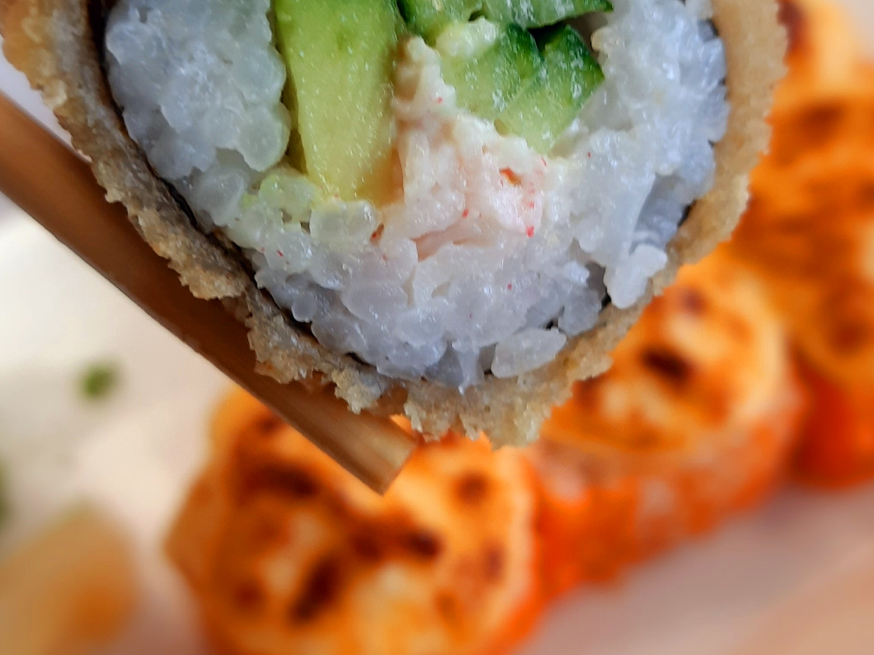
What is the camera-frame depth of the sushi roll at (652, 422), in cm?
21.2
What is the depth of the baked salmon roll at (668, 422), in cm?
21.2
